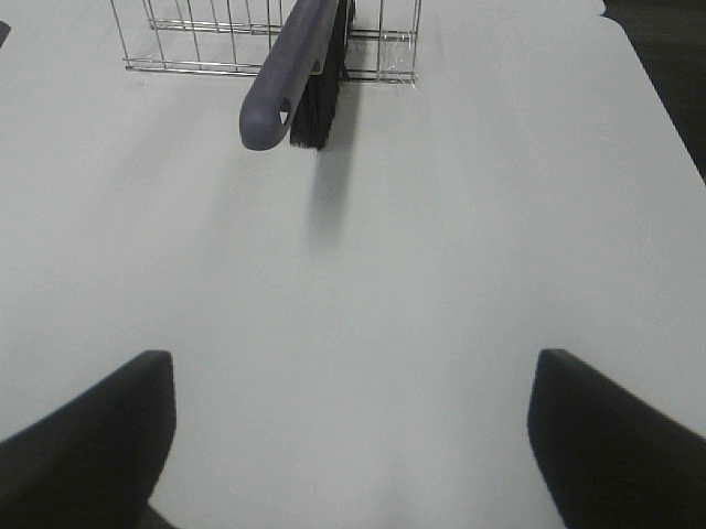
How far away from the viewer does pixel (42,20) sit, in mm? 616 mm
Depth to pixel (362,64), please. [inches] 23.2 in
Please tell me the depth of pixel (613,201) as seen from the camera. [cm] 47.4 cm
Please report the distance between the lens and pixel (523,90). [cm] 56.9 cm
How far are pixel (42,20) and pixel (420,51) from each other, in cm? 41.9 cm
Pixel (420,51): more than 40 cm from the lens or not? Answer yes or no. Yes
